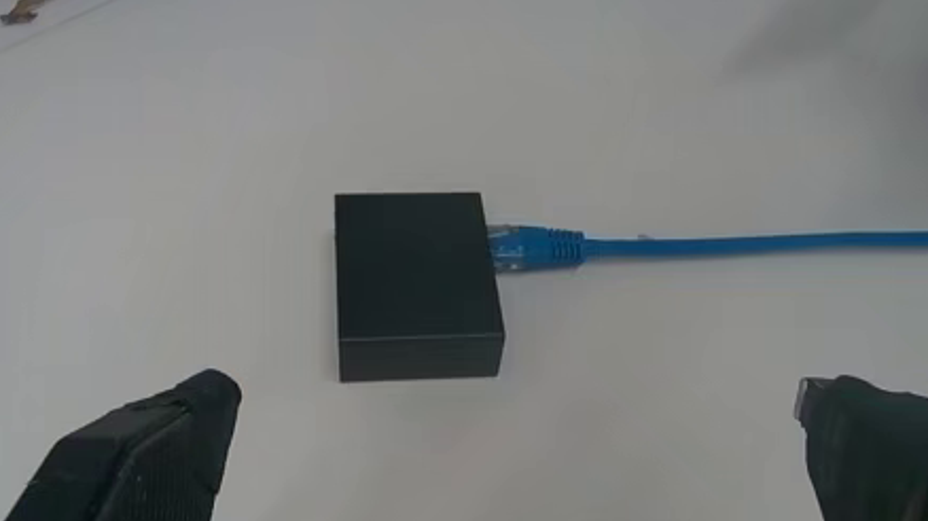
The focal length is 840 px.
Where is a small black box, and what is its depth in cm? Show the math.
Pixel: (420, 318)
Endpoints: (338, 289), (495, 284)
Span in pixels = sqrt((495 - 338)^2 + (289 - 284)^2) = 157 px
Physical span ≈ 4.2 cm
Depth = focal length * physical span / span in pixels = 840 * 4.2 / 157 = 22.5 cm
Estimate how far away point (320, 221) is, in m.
0.259
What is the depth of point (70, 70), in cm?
30.3
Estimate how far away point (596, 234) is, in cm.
26.1
